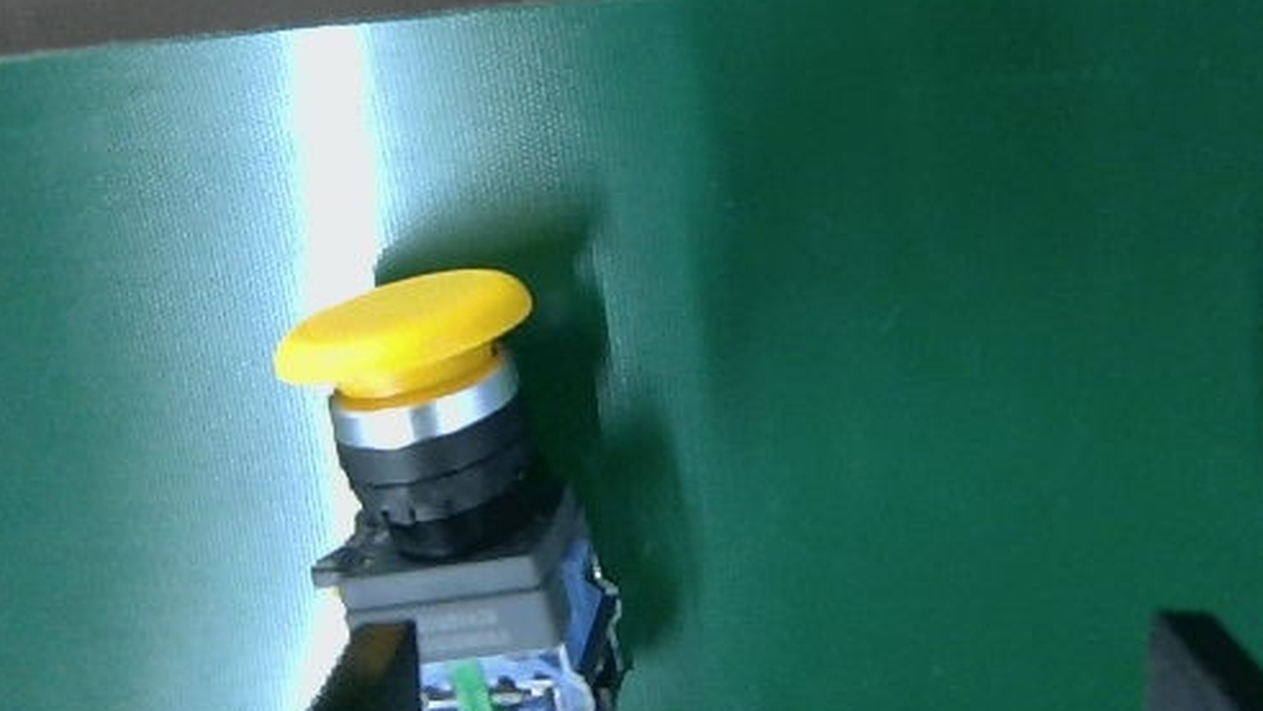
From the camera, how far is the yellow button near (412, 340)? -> Looks like 6.9 inches.
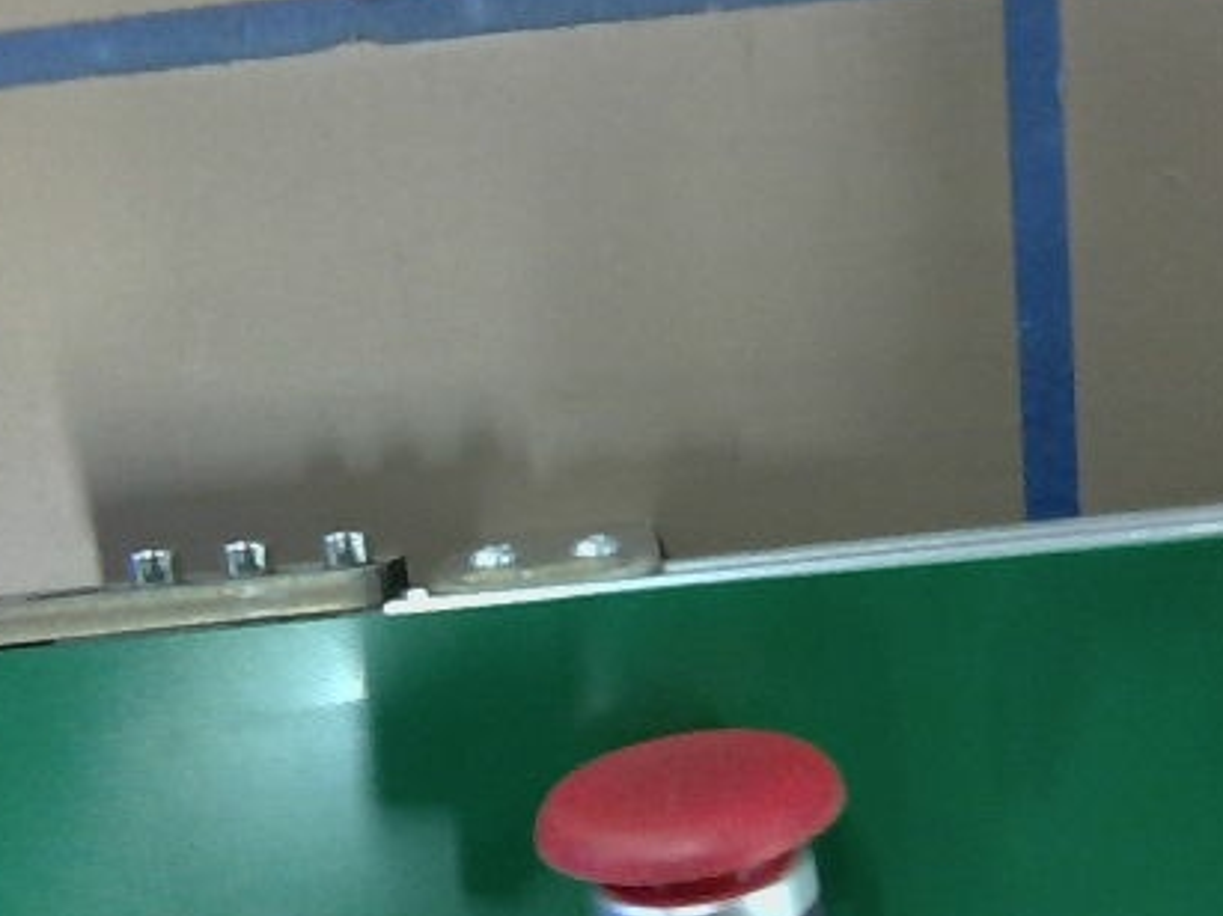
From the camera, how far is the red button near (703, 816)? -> Looks like 6.9 inches.
